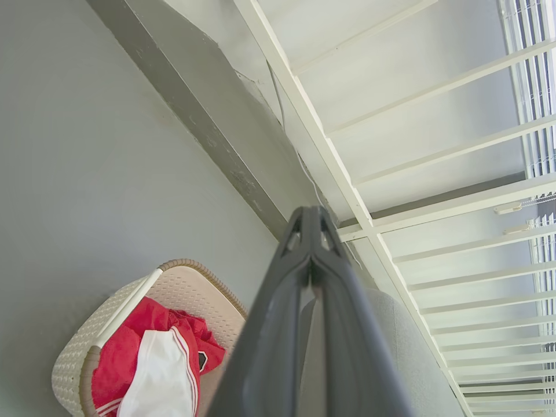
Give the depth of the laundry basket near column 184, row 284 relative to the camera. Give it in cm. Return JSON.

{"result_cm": 49.0}

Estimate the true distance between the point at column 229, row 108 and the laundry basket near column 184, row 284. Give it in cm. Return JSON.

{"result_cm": 48.4}

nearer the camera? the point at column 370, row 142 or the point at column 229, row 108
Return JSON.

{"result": "point at column 229, row 108"}

